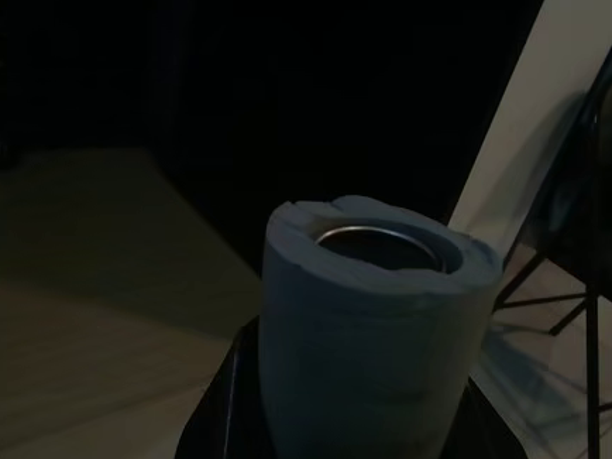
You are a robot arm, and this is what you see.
i need the depth for point (257, 362)
In centimeters, please.
7.6 cm
Tell me the distance between point (583, 91) and point (296, 413). In centimeters, please.
115.2 cm
How far off is point (583, 91) from whoever took this picture, in centimeters?
105.8 cm
If I'm looking through this camera, how far away is point (112, 403), in centimeters?
91.0 cm
Tell me the distance between the camera and point (343, 226). In centimeters, please.
7.5 cm
